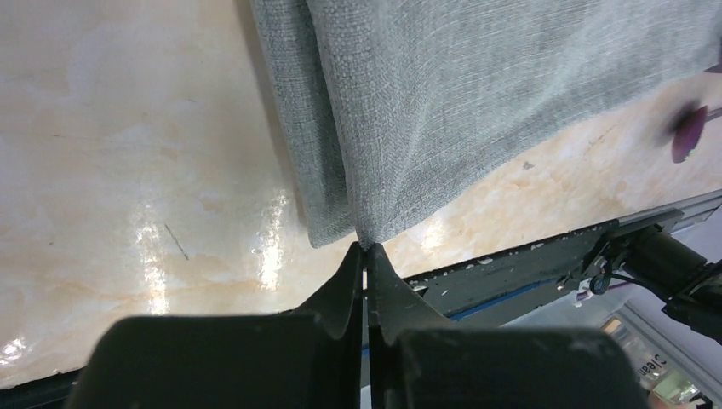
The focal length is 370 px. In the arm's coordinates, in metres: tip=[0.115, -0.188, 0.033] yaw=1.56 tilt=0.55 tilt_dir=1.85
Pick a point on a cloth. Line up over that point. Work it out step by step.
Cloth: at (443, 111)
Where the gripper would land: (347, 226)
Error right in the picture ≈ 0.047 m
Error up in the picture ≈ 0.043 m
Picture right, in the arm's axes = (cos(yaw), sin(yaw)) = (cos(1.56), sin(1.56)) = (0.011, 1.000)
Picture up, in the arm's axes = (-sin(yaw), cos(yaw)) = (-1.000, 0.011)
Move = error right × picture right + error up × picture up = 0.047 × (0.011, 1.000) + 0.043 × (-1.000, 0.011) = (-0.042, 0.047) m
Target = tip + move = (0.115, -0.188) + (-0.042, 0.047) = (0.073, -0.141) m
Distance to move = √((-0.042)² + 0.047²) = 0.063 m
Lined up already (within 0.02 m)? 0.063 ≥ 0.02, so no
